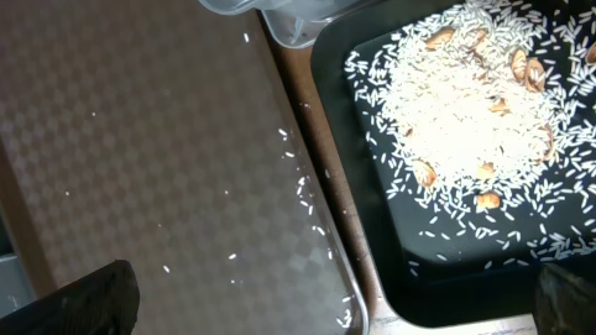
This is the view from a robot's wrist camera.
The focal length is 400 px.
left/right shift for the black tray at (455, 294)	right: 0.080 m
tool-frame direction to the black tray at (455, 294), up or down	down
